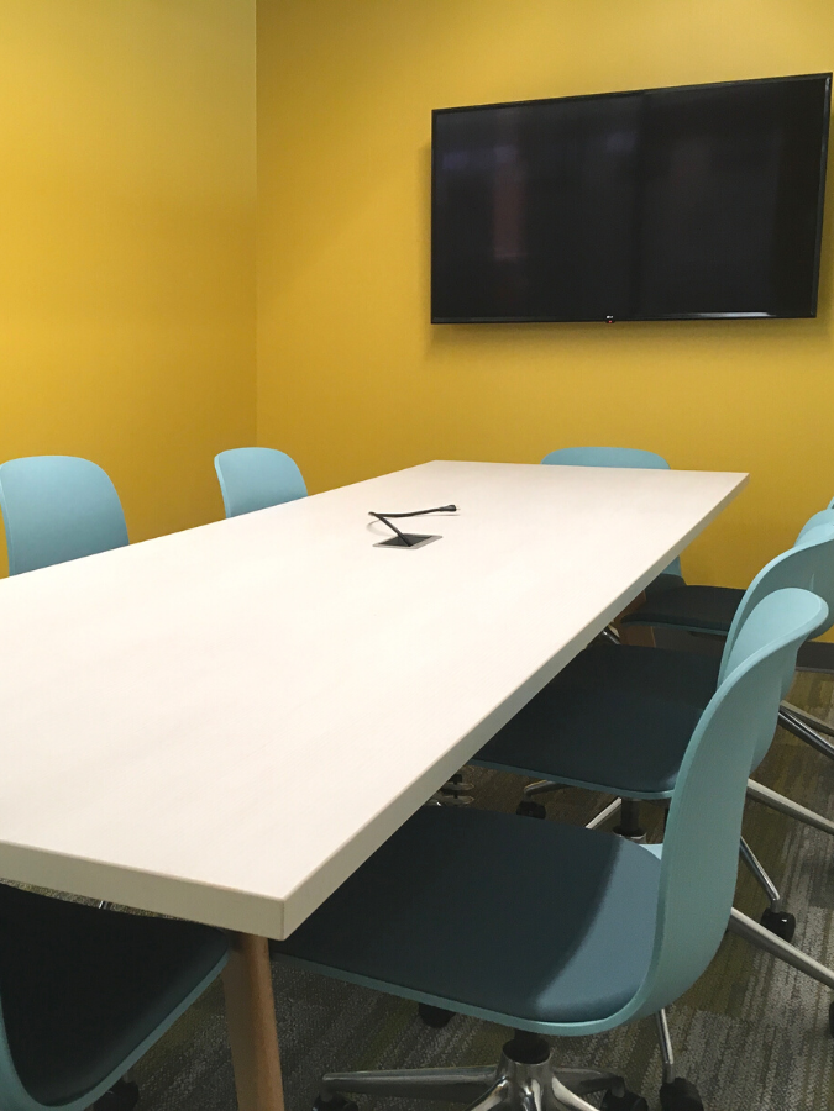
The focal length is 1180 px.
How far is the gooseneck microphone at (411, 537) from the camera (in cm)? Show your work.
Opposite edges: (369, 515), (456, 507)
Physical size across the view ≈ 19.4 cm
Apparent size = √((456 − 369)² + (515 − 507)²) = 87 px
Distance = focal length × physical size / apparent size = 1180 × 19.4 / 87 = 263.1 cm
